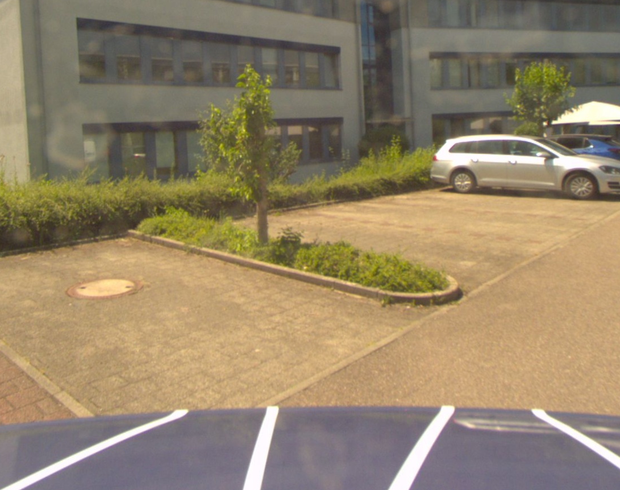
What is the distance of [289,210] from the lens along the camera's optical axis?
1120 cm

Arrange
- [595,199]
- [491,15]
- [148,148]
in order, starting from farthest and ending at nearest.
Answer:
[491,15], [148,148], [595,199]

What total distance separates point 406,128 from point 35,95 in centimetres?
1783

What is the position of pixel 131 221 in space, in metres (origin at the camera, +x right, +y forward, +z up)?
(-2.91, 8.21, 0.38)

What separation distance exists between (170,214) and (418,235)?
4165mm

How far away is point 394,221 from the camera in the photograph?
1024 cm

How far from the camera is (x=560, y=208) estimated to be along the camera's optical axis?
11.7 meters

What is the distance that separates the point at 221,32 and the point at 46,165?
312 inches

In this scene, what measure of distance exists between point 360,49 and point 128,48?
11.7 metres

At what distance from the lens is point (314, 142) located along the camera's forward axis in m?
23.2

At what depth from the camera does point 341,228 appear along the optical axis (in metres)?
9.61

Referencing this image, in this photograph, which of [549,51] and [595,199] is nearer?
[595,199]

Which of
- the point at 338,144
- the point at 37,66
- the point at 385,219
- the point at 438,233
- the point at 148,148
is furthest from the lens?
the point at 338,144

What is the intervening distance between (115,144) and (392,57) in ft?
52.8

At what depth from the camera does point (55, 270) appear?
6.55 m

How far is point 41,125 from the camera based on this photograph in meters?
13.8

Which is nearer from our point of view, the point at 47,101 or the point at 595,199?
the point at 595,199

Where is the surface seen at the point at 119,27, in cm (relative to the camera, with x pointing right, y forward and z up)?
(-608, 1506, 680)

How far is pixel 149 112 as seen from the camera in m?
16.3

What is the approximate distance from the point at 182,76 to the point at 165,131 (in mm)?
2104

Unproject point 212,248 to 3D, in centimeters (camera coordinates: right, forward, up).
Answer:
(-134, 699, -2)

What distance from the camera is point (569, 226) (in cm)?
954

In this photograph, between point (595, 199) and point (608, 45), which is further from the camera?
point (608, 45)
